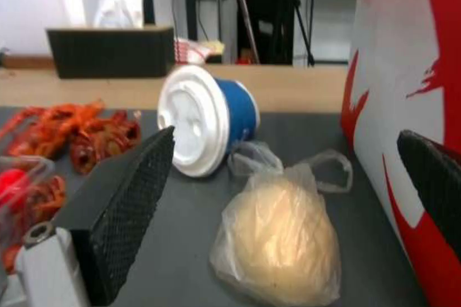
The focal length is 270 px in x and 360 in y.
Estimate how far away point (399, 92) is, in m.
0.19
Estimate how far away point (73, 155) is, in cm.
29.9
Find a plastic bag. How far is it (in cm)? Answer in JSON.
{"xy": [277, 240], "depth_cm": 17.4}
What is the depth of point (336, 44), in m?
2.66
